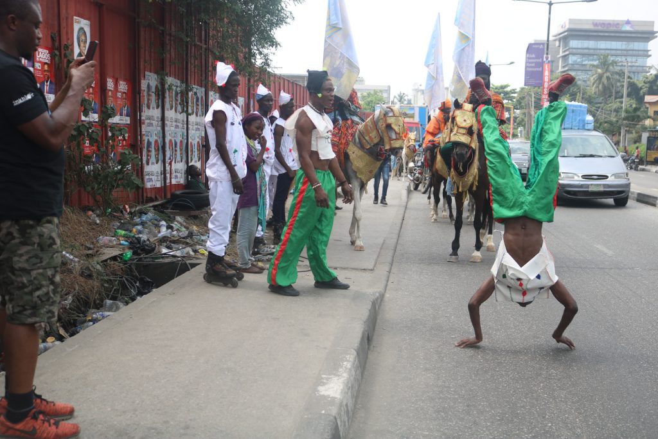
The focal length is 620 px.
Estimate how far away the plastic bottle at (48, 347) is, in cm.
486.7
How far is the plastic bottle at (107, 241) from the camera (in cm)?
711.7
